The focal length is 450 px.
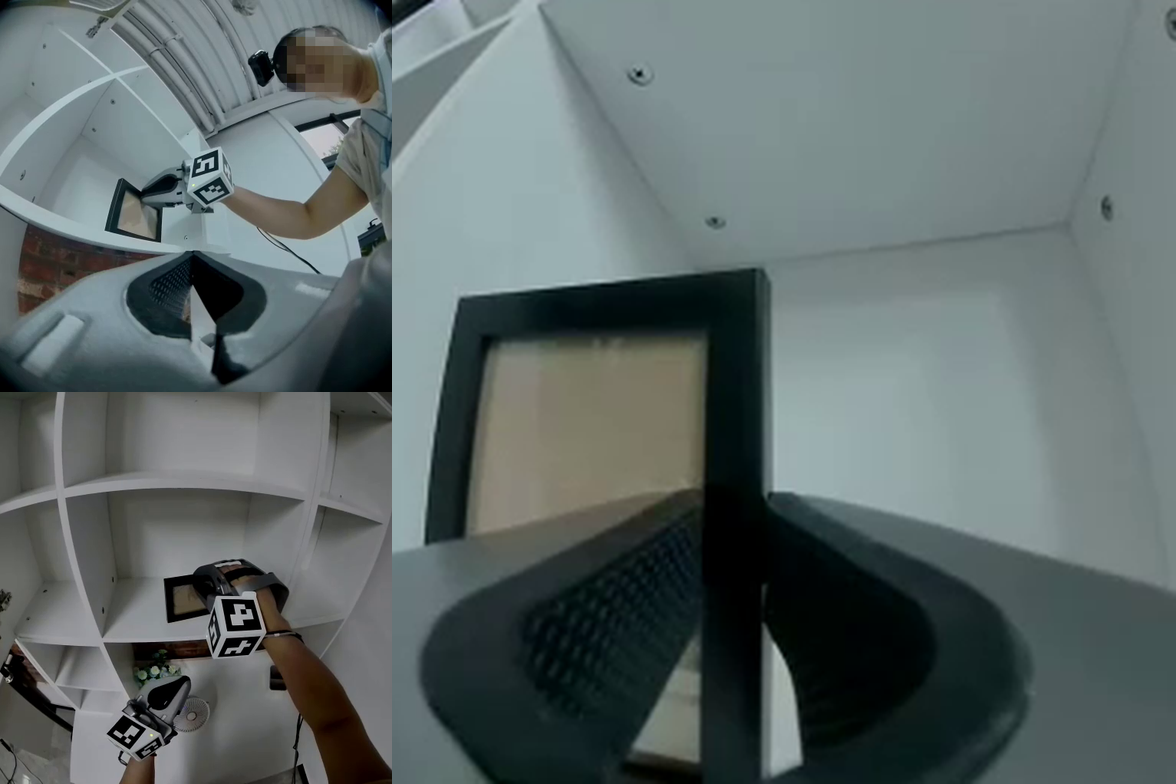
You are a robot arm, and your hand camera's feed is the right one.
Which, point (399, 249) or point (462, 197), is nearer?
point (399, 249)

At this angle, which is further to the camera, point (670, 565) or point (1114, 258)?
point (1114, 258)

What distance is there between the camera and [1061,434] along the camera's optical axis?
265mm

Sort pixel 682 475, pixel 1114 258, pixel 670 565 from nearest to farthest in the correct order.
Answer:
pixel 670 565 < pixel 682 475 < pixel 1114 258

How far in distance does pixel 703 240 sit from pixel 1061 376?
0.894 ft

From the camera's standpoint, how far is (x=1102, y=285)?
0.272 metres

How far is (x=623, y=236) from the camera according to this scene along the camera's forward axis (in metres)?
0.250

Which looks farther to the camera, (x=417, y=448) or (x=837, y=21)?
(x=837, y=21)

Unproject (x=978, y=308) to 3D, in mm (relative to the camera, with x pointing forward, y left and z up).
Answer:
(304, -138, 54)

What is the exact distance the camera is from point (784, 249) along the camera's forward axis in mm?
340

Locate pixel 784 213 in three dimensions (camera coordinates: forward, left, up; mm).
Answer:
(301, -1, 126)

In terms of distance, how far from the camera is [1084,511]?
24.8cm

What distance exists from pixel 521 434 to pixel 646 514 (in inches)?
2.21

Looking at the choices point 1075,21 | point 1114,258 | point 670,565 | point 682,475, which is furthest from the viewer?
point 1114,258

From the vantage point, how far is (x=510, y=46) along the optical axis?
0.143 m

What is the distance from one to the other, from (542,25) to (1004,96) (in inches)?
10.08

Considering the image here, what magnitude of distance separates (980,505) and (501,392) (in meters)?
0.255

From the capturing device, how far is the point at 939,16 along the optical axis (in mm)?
164

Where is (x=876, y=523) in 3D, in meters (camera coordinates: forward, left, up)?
(0.100, -0.020, -0.029)

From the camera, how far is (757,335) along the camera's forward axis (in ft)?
0.403

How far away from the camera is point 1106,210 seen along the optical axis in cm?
24.5

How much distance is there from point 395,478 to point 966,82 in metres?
0.308

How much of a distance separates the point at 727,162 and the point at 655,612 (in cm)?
25.0
